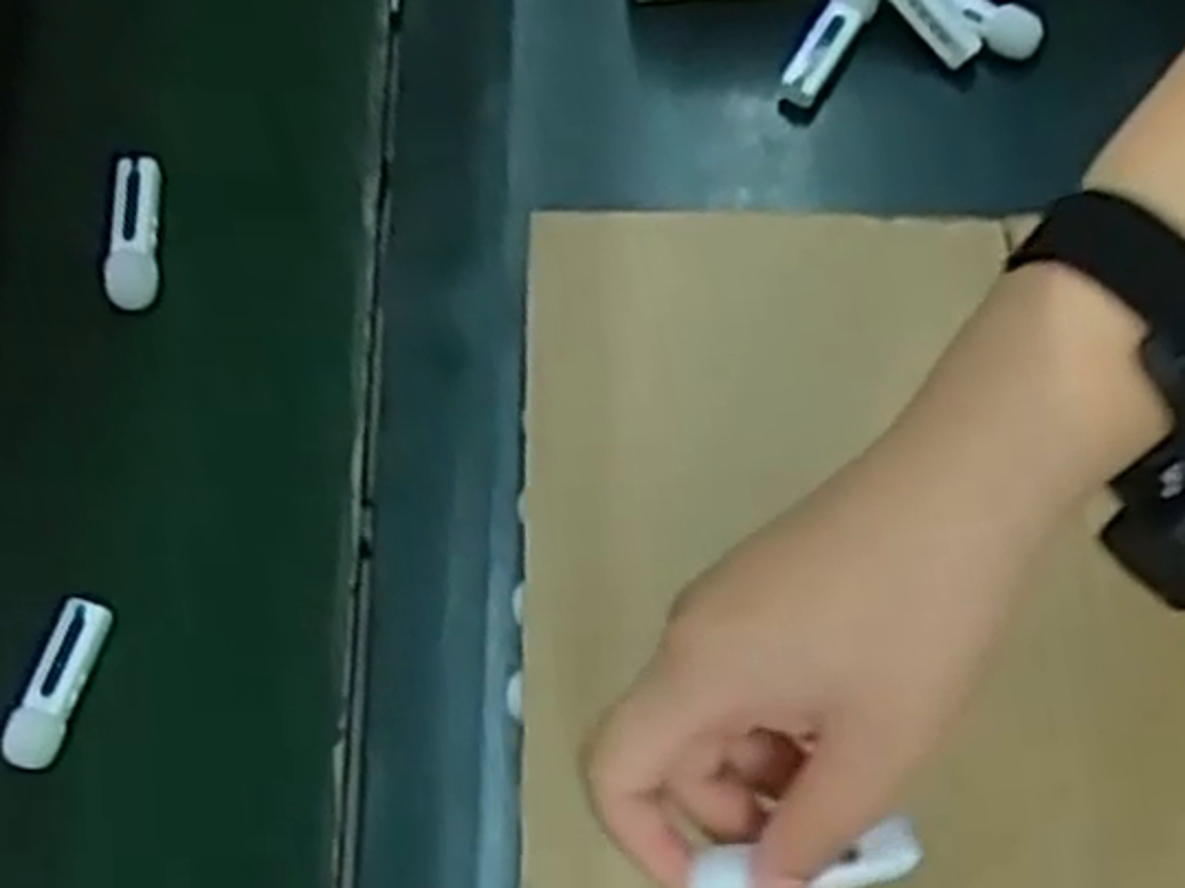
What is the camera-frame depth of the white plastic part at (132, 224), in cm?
60.0
